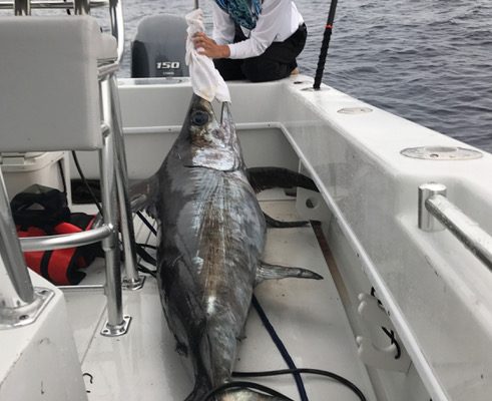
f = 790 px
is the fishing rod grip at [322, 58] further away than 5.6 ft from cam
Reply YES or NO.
YES
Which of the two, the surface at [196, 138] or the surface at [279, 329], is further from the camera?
Looks like the surface at [196, 138].
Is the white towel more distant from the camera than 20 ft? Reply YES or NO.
NO
